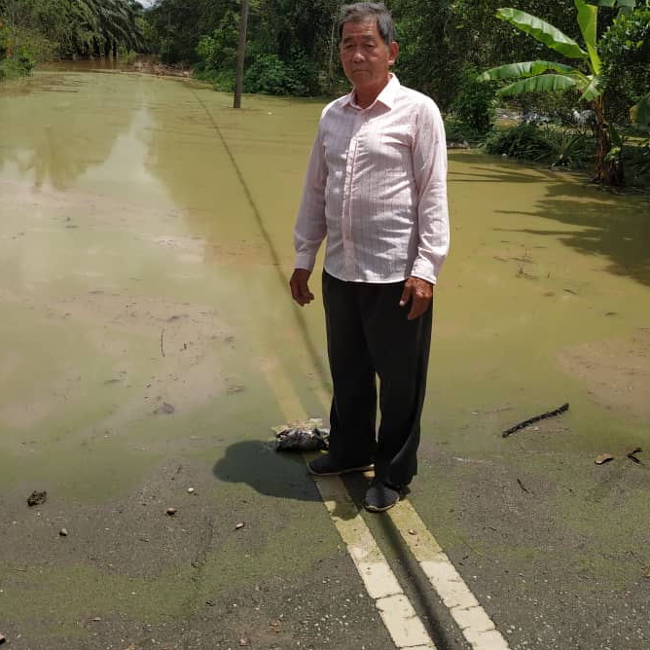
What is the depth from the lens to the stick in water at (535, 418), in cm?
403.1
